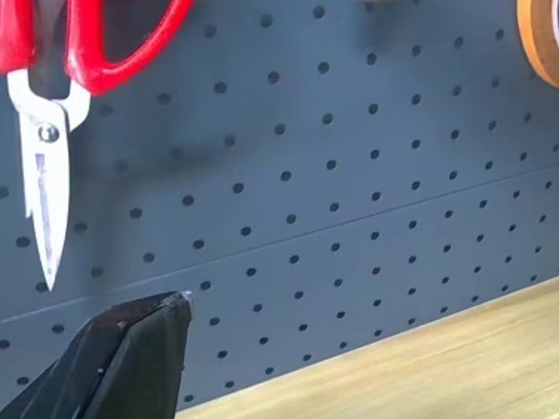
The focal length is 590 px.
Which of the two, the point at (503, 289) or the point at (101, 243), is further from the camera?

the point at (503, 289)

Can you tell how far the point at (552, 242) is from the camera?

37.5 cm

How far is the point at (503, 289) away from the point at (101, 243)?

26.0 cm

